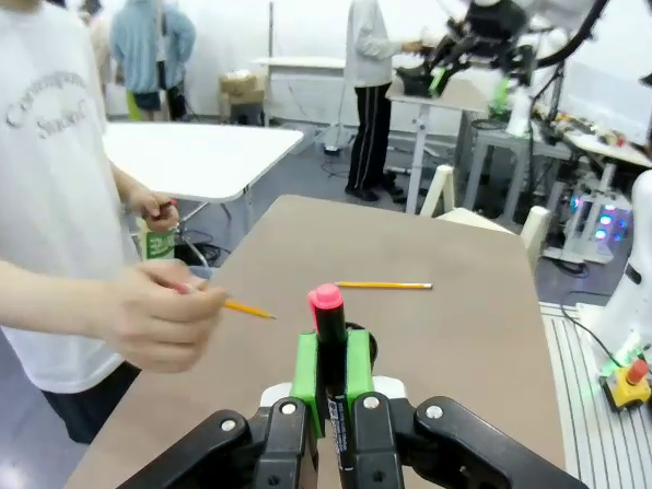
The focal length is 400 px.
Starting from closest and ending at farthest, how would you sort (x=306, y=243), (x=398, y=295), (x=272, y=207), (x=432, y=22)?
(x=398, y=295), (x=306, y=243), (x=272, y=207), (x=432, y=22)

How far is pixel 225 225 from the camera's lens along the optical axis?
2665 millimetres

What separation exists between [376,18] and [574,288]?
2041 millimetres

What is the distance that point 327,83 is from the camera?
3.736 m

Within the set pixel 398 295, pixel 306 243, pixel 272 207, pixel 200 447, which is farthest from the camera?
pixel 272 207

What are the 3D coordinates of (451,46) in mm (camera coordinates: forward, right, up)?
(498, 177, 283)

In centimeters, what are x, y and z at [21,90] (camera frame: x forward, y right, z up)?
(36.8, -38.5, 19.7)

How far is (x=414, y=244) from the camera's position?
823 mm

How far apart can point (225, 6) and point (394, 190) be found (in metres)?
2.874

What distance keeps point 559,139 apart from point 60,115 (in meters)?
2.468

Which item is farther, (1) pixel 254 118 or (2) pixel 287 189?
(1) pixel 254 118

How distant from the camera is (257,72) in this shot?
3.972 meters

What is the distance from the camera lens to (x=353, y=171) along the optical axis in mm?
2870

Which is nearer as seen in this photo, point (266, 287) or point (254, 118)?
point (266, 287)

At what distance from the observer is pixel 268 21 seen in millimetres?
3749

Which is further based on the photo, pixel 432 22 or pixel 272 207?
pixel 432 22

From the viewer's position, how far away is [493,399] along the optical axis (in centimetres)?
49.5

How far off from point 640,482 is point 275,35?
4.439 meters

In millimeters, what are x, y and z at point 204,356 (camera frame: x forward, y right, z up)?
(553, -181, -164)

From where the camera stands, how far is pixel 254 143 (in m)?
1.308

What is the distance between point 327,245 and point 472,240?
323mm

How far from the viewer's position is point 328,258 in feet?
2.518

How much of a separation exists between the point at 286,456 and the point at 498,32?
551mm
